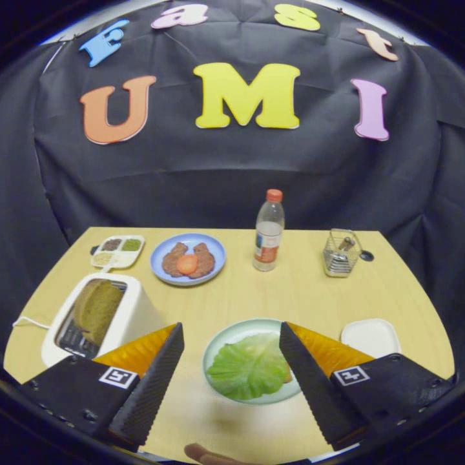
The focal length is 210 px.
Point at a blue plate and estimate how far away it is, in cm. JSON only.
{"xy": [191, 239], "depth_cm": 62.7}
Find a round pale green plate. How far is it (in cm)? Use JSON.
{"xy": [245, 328], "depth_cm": 36.7}
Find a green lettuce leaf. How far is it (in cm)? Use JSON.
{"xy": [248, 372], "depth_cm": 27.0}
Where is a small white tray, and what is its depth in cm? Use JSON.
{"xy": [122, 257], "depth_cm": 54.0}
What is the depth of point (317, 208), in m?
0.801
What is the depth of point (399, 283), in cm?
45.0
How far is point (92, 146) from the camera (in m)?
0.588
